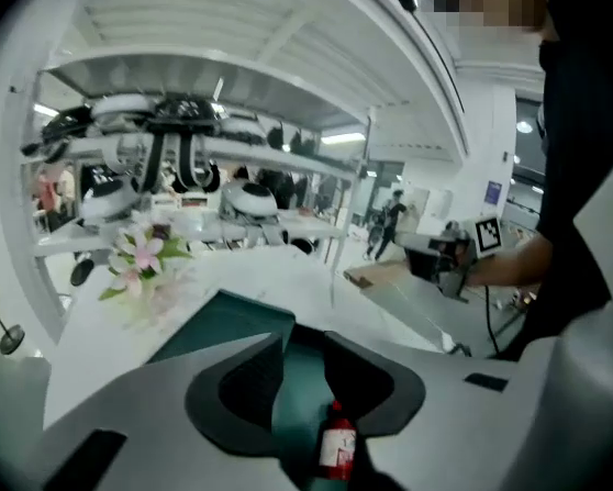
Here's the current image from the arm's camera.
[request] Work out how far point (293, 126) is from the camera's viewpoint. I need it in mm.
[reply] 1283 mm
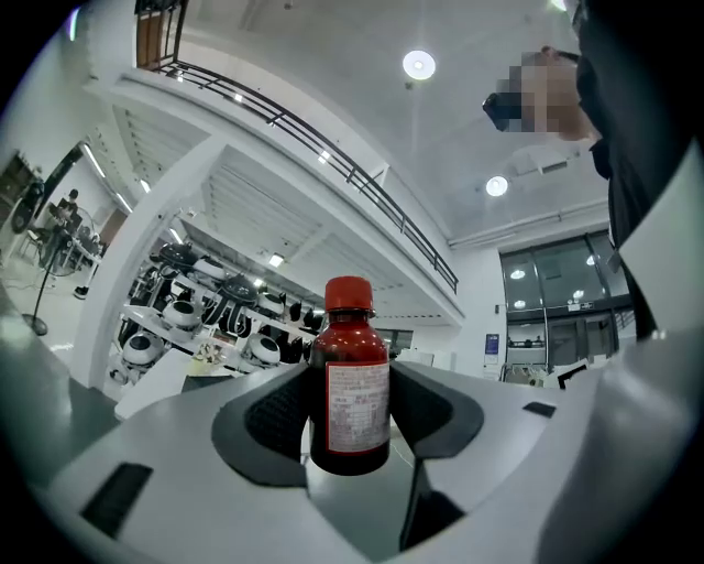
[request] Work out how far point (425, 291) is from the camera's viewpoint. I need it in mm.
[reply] 2561 mm
